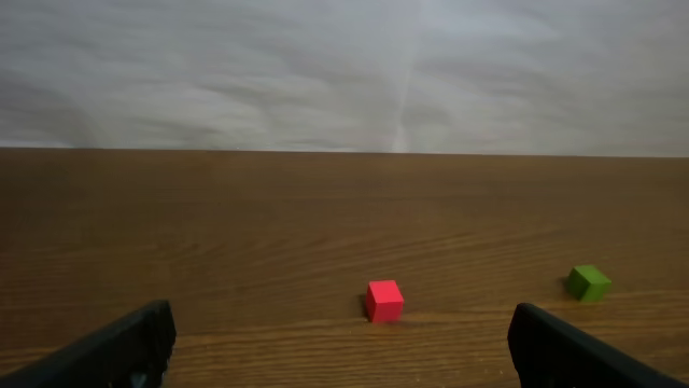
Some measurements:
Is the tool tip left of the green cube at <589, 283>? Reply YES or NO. YES.
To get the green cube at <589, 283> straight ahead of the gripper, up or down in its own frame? In the tool frame, the vertical direction toward the green cube at <589, 283> is down.
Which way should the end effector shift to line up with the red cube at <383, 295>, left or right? The side of the gripper that the red cube at <383, 295> is on is the right.
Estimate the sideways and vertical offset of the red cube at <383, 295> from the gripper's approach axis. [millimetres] The sideways and vertical offset from the gripper's axis to the red cube at <383, 295> is 36 mm right and 146 mm down.
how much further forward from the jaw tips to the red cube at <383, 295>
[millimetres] The remaining forward travel before the fingers are even with the red cube at <383, 295> is 172 mm.
